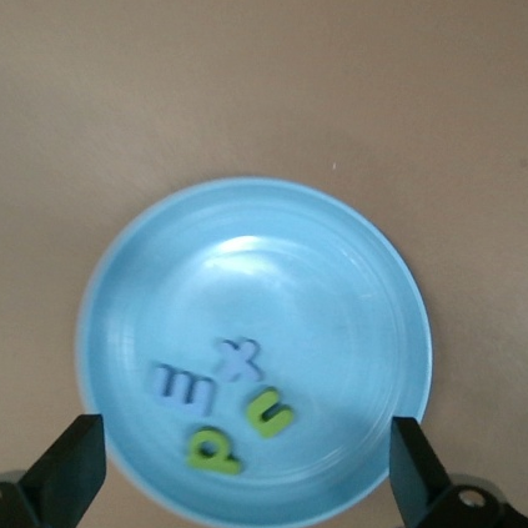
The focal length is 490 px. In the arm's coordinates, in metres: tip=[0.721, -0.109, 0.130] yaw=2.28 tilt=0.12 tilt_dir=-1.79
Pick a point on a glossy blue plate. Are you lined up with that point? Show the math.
Glossy blue plate: at (255, 342)
Going straight down, the gripper lands at: (275, 364)
Offset right in the picture ~ -0.011 m
Offset up in the picture ~ 0.013 m
Picture right, in the arm's axes = (cos(yaw), sin(yaw)) = (cos(2.28), sin(2.28)) = (-0.651, 0.759)
Picture up, in the arm's axes = (-sin(yaw), cos(yaw)) = (-0.759, -0.651)
Move = offset right * picture right + offset up * picture up = -0.011 * (-0.651, 0.759) + 0.013 * (-0.759, -0.651) = (-0.003, -0.017) m
Target = tip + move = (0.721, -0.109) + (-0.003, -0.017) = (0.718, -0.126) m
Distance to move = sqrt((-0.003)**2 + (-0.017)**2) = 0.017 m
Lined up (within 0.02 m)? 0.017 < 0.02, so yes
